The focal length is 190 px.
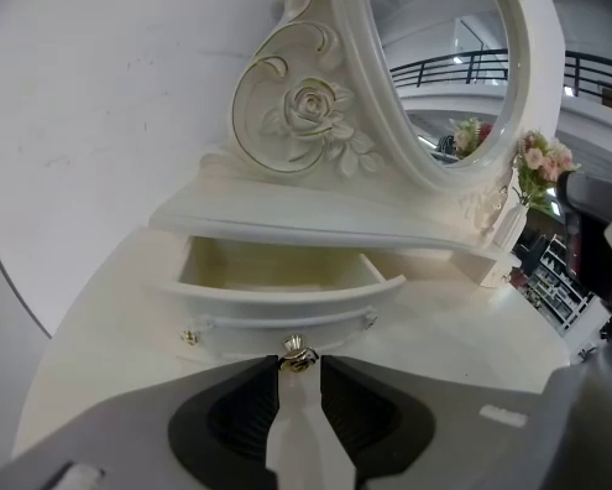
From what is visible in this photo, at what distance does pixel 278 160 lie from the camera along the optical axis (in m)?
0.22

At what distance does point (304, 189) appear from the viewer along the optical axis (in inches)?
9.59

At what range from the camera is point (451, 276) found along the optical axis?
0.34 m

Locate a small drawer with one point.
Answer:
(283,282)

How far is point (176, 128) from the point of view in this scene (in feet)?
0.62

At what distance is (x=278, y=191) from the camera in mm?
217

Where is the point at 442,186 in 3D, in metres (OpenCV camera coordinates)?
(0.236, -0.108, 0.287)

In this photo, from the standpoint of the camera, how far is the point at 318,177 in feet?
0.81

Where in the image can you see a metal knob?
(294,354)

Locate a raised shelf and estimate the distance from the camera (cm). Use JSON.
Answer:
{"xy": [307, 223], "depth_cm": 13.6}

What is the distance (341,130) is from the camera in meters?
0.22

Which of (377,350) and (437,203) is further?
(437,203)

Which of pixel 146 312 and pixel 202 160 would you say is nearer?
pixel 146 312

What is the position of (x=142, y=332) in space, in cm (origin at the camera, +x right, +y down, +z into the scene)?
(-15.2, 7.7, 12.6)

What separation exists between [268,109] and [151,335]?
0.26m

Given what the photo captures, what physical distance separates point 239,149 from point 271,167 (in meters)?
0.04

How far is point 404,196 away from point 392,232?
165mm

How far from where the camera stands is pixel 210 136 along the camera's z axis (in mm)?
204

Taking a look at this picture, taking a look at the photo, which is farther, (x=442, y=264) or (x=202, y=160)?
(x=442, y=264)

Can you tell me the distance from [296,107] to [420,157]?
7.63 inches

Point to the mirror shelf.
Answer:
(271, 220)
